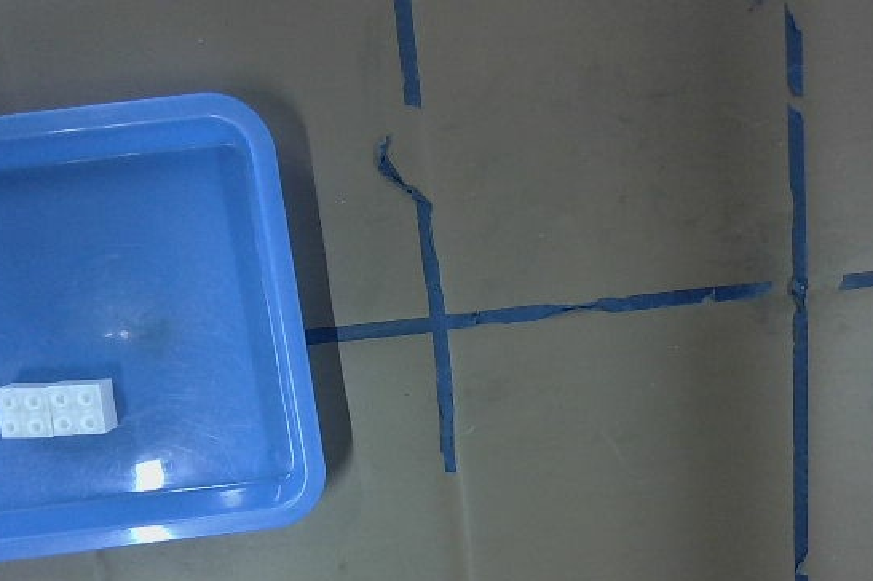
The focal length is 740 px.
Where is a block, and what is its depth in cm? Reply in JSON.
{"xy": [24, 414], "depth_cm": 46.1}
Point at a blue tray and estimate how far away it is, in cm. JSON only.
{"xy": [123, 254], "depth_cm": 46.4}
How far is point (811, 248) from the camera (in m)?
0.481
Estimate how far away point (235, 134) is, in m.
0.433
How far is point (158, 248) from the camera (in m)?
0.464
